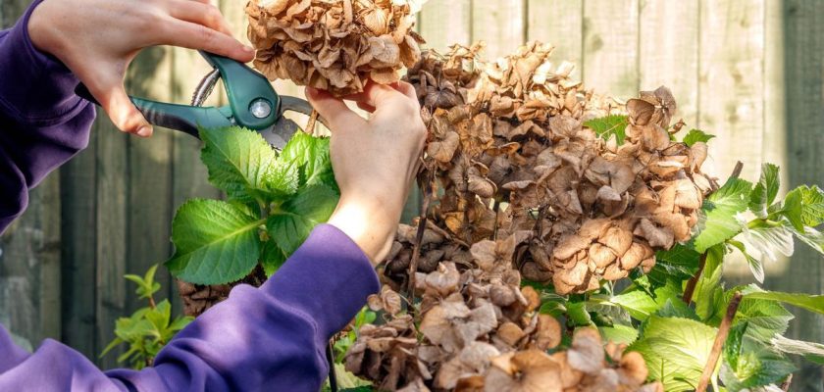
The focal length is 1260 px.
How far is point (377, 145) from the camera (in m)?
0.906
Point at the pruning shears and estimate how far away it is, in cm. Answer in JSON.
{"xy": [237, 112], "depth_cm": 96.8}
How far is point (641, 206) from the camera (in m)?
0.845
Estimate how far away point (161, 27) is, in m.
0.911
